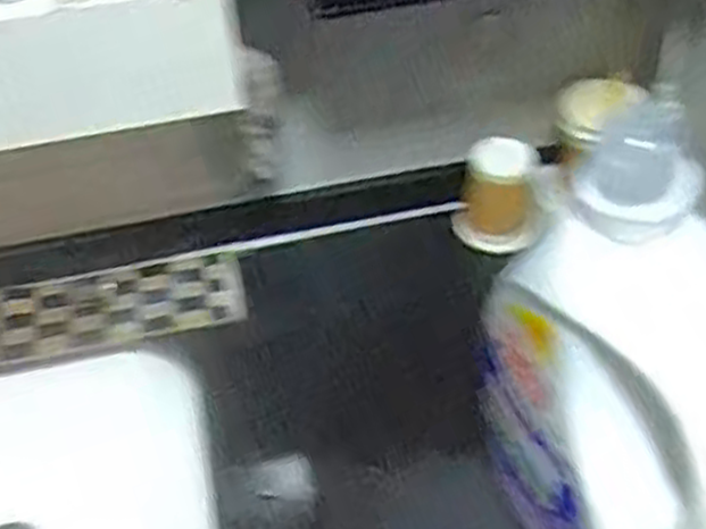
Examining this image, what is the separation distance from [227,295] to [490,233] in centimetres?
25.3

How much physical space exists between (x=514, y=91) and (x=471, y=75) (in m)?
0.055

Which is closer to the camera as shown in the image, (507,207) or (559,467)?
(559,467)

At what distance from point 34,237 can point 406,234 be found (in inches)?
14.03

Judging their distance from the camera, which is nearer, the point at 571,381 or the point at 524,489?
the point at 571,381

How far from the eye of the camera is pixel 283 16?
63.1 centimetres

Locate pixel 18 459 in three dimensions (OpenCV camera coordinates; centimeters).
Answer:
(-31.7, 18.5, 85.6)

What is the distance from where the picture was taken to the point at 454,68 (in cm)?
81.7

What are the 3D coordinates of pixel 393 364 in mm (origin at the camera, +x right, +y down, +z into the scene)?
(38, 95, 861)

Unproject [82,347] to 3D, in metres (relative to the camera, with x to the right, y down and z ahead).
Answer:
(-0.252, 0.078, 0.840)

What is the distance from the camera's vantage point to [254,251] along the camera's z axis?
906 millimetres

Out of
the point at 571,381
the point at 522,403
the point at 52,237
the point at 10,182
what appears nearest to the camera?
the point at 571,381

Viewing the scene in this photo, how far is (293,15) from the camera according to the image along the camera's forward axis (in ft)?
2.064

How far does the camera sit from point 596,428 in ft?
1.786

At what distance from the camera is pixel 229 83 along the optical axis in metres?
0.653

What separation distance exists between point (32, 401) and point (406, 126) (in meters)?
0.437

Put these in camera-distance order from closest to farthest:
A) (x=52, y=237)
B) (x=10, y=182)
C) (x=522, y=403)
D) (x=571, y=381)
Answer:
(x=571, y=381) < (x=522, y=403) < (x=10, y=182) < (x=52, y=237)

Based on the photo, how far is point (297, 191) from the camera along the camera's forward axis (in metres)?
0.883

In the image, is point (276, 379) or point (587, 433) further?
point (276, 379)

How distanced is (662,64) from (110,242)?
0.530m

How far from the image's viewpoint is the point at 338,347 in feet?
2.870

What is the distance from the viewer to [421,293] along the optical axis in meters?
0.871

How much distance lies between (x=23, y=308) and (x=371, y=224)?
0.348 meters
